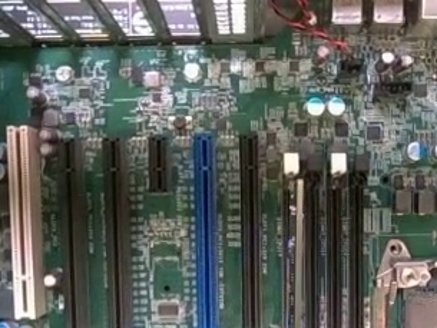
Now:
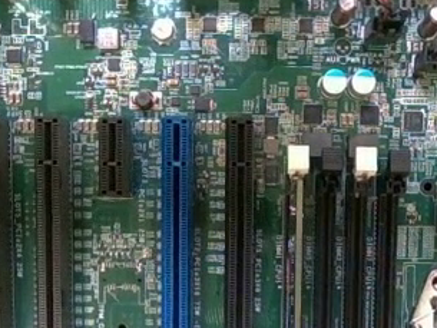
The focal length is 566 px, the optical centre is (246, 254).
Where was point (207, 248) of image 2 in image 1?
[227, 228]
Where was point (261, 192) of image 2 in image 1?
[265, 187]
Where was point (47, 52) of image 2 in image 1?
[108, 89]
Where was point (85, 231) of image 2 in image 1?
[138, 218]
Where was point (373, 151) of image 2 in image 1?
[343, 155]
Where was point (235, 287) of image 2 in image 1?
[249, 256]
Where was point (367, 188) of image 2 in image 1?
[341, 182]
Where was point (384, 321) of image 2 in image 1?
[356, 278]
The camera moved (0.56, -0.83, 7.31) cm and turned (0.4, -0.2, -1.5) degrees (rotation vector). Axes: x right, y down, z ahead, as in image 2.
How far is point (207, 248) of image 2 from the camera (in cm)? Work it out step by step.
Match in image 1: (227, 228)
Lens distortion: small
Without the rotation = (227, 228) rotated by (-0.4, 0.2, 1.5) degrees = (230, 231)
Shift in x = 230 − 207 = 23 px
Pixels from centre = 230 − 246 = -16 px
Depth = (focal length × move right − pixels from centre × move ahead) ÷ shift = (566 × 0.56 − (-16) × 7.31) ÷ 23 = (316.96 − (-116.96)) ÷ 23 = 433.92 ÷ 23 = 18.9 cm
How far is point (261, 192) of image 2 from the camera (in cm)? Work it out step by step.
Match in image 1: (265, 187)
Lens distortion: small
Without the rotation = (265, 187) rotated by (-0.4, 0.2, 1.5) degrees = (269, 192)
Shift in x = 269 − 261 = 8 px, too small to triangulate
Estimated depth ≈ 18.8 cm
